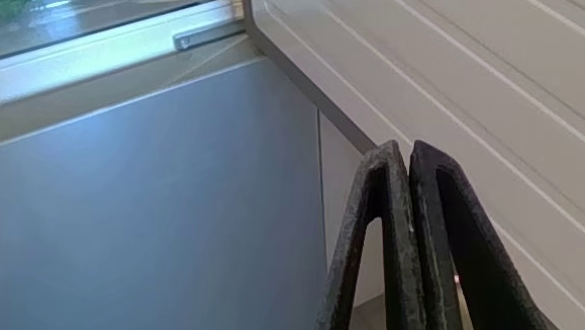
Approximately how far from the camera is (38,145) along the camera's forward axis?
69.7cm

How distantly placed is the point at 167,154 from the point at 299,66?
217 millimetres

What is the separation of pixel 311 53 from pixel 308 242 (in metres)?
0.448

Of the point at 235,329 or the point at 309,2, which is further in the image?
the point at 235,329

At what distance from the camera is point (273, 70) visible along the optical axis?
30.64 inches

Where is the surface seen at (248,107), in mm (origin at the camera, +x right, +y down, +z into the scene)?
(-51, -67, 790)

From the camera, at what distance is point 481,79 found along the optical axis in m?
0.399

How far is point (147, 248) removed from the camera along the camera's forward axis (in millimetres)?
849

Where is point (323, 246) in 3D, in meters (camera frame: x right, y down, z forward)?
(0.048, 0.124, 1.004)

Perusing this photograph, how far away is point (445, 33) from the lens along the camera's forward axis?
0.416 metres

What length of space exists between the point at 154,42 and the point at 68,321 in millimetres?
374

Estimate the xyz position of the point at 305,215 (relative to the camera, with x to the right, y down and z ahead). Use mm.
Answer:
(20, 72, 953)

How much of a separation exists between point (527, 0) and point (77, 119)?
0.500m

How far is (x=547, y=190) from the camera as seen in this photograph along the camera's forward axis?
37.9 cm

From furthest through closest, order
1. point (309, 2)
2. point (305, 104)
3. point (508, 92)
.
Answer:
point (305, 104) > point (309, 2) > point (508, 92)

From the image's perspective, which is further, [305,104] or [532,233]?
[305,104]

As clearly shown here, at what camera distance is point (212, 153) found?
80.6 cm

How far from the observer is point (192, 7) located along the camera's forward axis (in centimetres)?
75.9

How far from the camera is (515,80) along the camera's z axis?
1.217ft

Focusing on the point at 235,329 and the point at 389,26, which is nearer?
the point at 389,26

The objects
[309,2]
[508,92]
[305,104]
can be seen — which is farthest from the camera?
[305,104]

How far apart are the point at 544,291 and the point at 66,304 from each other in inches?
24.51

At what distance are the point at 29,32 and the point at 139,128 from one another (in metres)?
0.143
